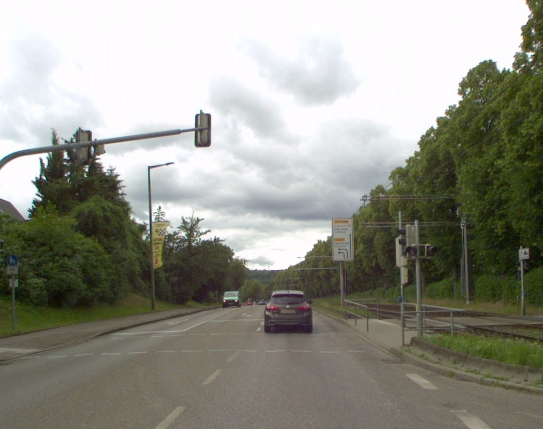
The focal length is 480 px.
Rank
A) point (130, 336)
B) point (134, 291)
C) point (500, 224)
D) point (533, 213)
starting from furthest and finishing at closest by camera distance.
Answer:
point (134, 291)
point (500, 224)
point (533, 213)
point (130, 336)

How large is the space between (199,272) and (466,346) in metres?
46.8

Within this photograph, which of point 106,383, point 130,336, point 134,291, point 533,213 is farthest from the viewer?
point 134,291

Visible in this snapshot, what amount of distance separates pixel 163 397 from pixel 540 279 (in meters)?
23.5

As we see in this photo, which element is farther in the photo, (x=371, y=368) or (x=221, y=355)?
(x=221, y=355)

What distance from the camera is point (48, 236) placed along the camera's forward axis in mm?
24300

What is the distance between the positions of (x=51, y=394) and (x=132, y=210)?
35792 mm

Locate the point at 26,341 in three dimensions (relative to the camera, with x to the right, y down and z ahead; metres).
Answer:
(-7.94, 4.12, 15.57)

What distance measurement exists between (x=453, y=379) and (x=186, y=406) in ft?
15.3

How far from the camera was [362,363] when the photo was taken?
389 inches

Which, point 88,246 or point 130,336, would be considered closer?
point 130,336

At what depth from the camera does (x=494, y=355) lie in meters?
8.21

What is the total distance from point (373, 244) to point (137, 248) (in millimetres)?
30864

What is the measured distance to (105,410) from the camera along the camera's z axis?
237 inches

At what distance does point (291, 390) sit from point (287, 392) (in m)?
0.19

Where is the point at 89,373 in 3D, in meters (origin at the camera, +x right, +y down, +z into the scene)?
(-3.46, 3.01, 9.00)

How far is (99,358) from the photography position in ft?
37.2

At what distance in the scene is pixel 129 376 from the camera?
27.9ft

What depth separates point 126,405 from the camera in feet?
20.7

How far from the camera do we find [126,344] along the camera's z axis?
46.3ft

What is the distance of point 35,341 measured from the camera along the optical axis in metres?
15.7

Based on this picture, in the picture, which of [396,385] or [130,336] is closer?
[396,385]

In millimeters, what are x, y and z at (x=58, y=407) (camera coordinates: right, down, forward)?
(-2866, 2582, 6320)
